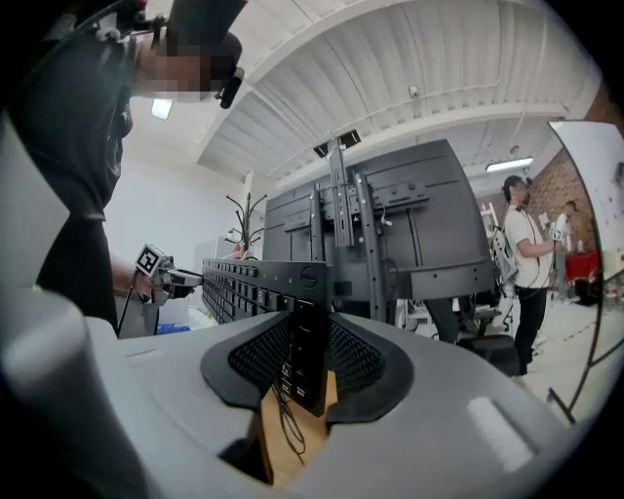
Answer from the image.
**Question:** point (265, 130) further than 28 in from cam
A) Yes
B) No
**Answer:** A) Yes

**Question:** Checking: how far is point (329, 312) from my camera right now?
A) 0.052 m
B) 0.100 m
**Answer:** B) 0.100 m

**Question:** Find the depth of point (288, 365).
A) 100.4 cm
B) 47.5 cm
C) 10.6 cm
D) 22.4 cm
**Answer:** C) 10.6 cm

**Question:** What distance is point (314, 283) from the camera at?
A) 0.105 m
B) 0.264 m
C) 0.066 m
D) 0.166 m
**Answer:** A) 0.105 m

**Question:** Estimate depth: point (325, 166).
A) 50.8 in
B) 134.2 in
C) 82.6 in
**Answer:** C) 82.6 in

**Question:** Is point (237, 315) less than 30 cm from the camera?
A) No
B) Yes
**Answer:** B) Yes

